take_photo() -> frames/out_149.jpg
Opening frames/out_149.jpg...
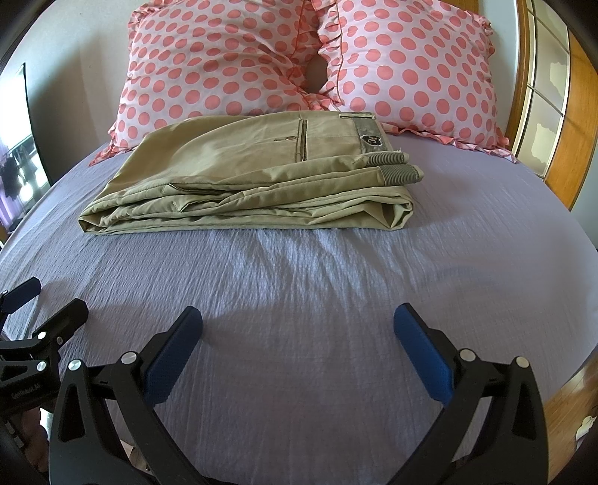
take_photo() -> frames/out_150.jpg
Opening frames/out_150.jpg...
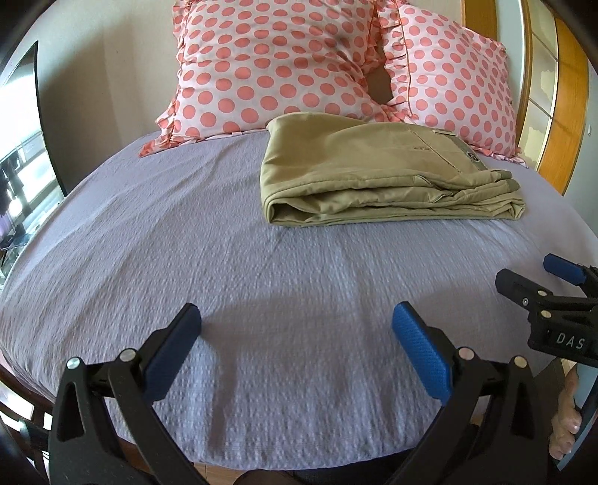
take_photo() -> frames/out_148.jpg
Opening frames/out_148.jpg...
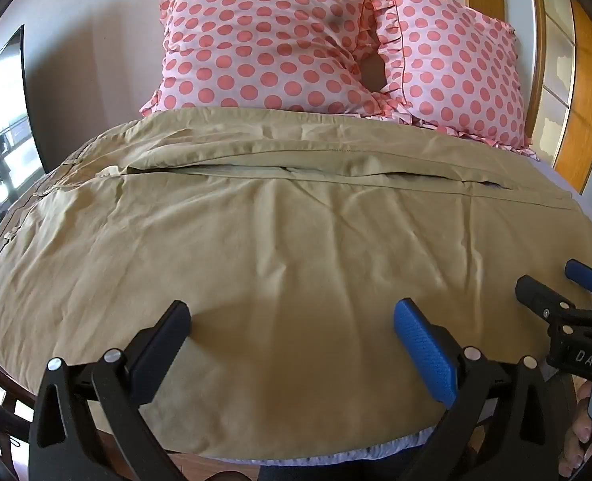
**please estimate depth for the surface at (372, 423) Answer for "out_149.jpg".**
roughly 8.0 centimeters

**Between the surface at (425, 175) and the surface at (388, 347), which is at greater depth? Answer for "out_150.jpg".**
the surface at (425, 175)

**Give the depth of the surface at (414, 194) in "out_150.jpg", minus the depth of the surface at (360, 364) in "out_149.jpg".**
5.5 centimeters

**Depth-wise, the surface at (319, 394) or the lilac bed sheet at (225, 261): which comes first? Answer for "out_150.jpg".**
the surface at (319, 394)

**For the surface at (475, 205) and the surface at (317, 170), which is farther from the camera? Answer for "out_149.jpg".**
the surface at (475, 205)

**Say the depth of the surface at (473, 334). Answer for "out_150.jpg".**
roughly 9.7 centimeters

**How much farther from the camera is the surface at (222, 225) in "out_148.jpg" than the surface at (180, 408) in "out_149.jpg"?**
8.8 centimeters

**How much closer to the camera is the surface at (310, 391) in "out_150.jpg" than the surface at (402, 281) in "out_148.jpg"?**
4.9 centimeters

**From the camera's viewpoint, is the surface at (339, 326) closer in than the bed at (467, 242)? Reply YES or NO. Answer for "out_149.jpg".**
YES

